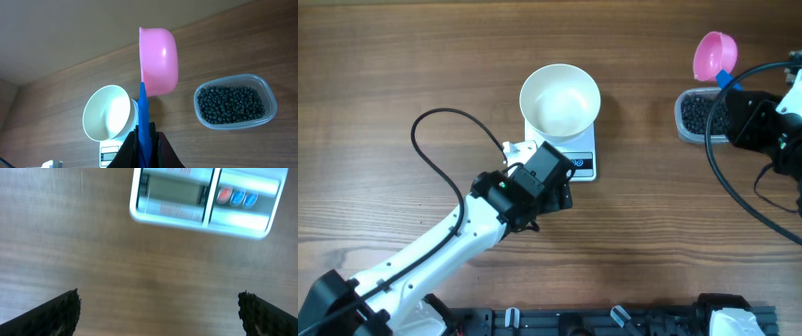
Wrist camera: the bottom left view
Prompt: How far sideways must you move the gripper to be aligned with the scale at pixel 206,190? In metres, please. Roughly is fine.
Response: right 0.04 m

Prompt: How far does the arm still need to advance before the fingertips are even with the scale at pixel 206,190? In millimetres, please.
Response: 100 mm

